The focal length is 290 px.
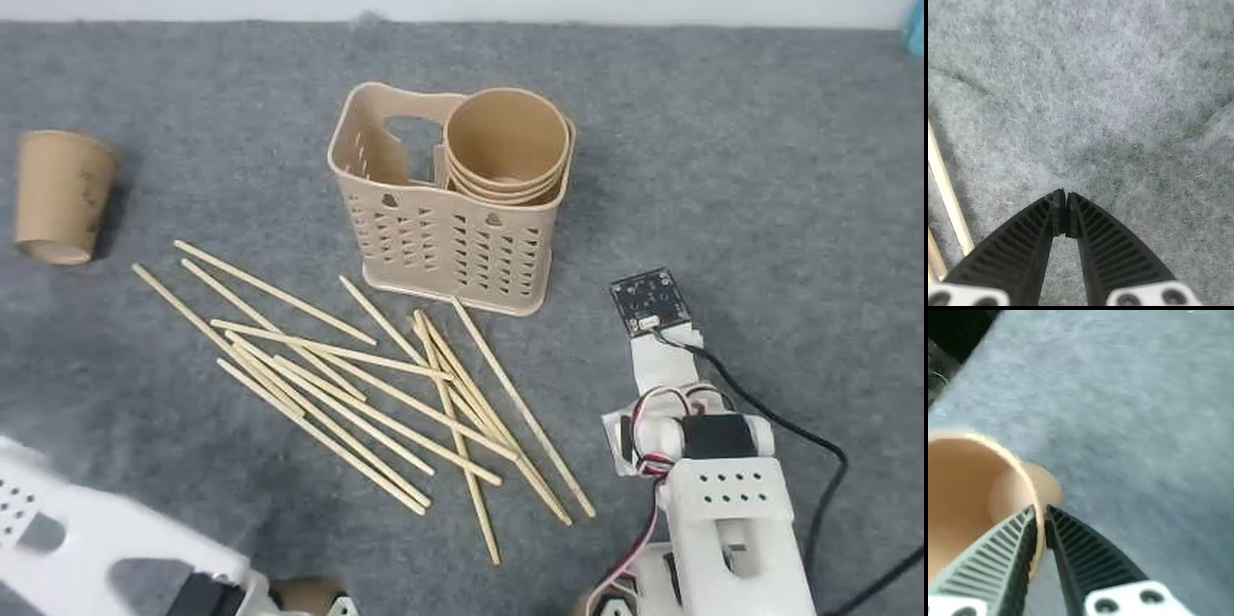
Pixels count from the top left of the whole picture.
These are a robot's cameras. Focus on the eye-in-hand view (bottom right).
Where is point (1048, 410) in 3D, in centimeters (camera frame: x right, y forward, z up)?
(-2.2, 18.9, 3.4)

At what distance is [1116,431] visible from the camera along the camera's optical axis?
179 mm

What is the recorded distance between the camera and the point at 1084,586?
3.24 inches

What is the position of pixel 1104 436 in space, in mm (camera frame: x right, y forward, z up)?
(15, 180, 17)

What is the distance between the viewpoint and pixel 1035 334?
0.20 metres

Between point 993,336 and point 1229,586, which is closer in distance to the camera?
point 1229,586

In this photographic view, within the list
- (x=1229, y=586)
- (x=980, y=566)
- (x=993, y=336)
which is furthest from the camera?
(x=993, y=336)

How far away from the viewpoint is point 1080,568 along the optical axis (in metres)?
0.09

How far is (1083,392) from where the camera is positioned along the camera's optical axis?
0.19 metres

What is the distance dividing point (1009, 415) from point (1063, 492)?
65mm

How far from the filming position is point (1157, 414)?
17.6 centimetres

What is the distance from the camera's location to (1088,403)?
184mm

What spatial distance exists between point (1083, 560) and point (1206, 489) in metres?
0.10

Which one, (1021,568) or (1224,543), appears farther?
(1224,543)

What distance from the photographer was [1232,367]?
17.1 cm

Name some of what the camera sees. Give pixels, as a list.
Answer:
- cup (939, 502)

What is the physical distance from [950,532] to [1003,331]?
5.55 inches

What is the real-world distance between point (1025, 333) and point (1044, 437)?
0.247ft
